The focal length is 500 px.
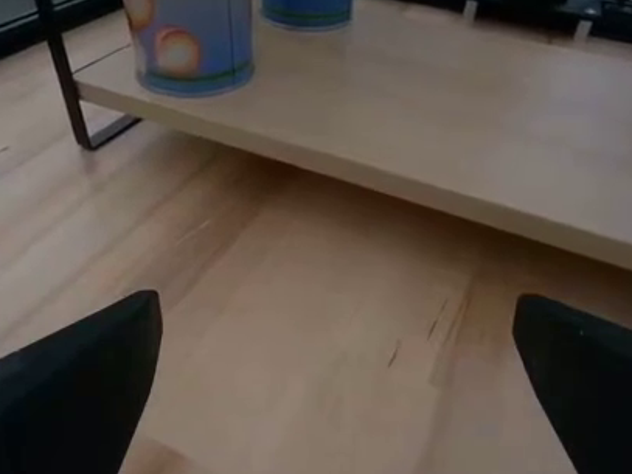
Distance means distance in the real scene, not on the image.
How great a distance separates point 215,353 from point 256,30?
0.230 metres

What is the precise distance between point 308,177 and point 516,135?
0.370 feet

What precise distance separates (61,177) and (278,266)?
141 millimetres

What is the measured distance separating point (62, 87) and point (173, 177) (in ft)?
0.257

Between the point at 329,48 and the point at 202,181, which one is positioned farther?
the point at 329,48

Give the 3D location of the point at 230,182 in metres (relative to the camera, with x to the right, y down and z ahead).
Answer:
(-0.049, -0.031, 0.285)

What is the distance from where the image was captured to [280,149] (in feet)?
0.789

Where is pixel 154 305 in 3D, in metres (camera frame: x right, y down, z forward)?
(-0.033, 0.014, 0.101)

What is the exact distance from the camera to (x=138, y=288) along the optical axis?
224 mm

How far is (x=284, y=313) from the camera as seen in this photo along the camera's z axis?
0.218 m

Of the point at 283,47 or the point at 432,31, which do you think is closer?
the point at 283,47

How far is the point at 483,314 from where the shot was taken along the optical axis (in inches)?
8.84

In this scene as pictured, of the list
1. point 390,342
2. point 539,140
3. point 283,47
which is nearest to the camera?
point 390,342

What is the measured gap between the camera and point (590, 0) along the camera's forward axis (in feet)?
1.599

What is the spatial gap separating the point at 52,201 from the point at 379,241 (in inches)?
6.87

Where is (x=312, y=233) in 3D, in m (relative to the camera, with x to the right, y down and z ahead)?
(-0.002, -0.002, 0.257)

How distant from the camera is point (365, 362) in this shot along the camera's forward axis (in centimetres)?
20.3

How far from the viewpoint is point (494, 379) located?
20.1cm

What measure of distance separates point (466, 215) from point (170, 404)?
0.467ft

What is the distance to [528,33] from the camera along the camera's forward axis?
484 mm

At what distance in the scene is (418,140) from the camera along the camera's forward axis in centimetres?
24.5

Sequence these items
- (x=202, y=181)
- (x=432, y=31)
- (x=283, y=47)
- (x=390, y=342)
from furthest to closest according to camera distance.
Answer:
(x=432, y=31), (x=283, y=47), (x=202, y=181), (x=390, y=342)

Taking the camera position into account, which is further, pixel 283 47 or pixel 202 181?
pixel 283 47
